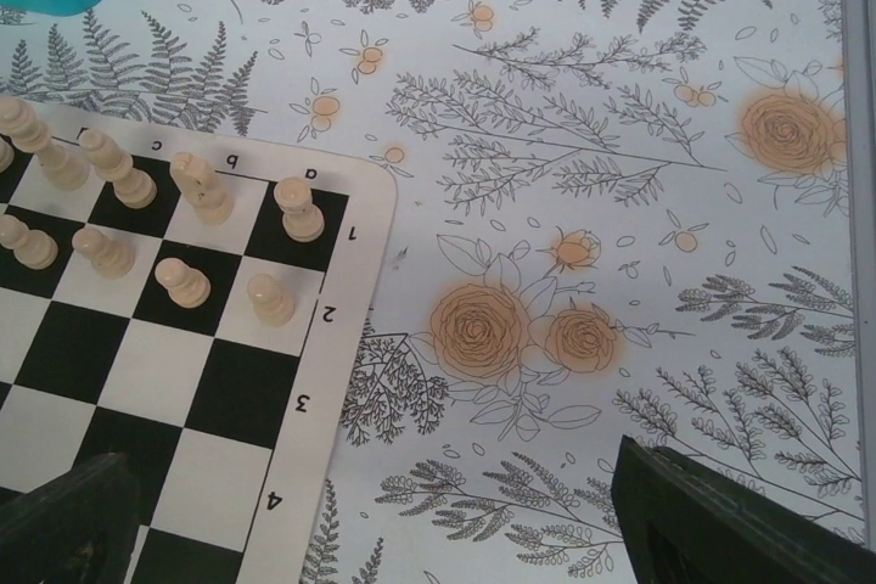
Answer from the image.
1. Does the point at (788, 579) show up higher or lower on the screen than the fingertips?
lower
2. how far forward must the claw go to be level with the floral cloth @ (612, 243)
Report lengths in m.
about 0.142 metres
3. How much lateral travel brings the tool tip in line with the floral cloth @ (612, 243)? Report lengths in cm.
right: 9.5 centimetres
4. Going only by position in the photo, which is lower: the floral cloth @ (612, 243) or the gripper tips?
the gripper tips
